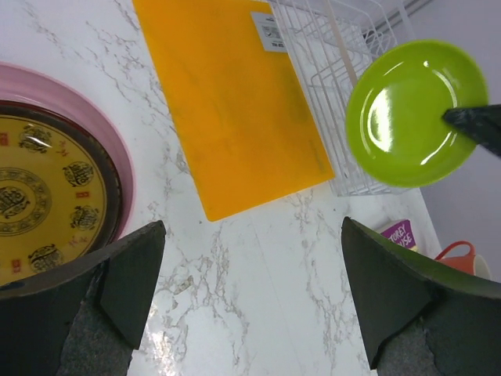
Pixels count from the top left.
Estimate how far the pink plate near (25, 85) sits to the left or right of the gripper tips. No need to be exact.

Left by 20 centimeters

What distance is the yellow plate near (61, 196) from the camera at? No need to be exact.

26 centimeters

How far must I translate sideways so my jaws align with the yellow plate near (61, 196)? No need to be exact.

Left by 16 centimeters

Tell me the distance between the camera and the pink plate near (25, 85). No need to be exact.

27 centimeters

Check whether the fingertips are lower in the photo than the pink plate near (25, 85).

Yes

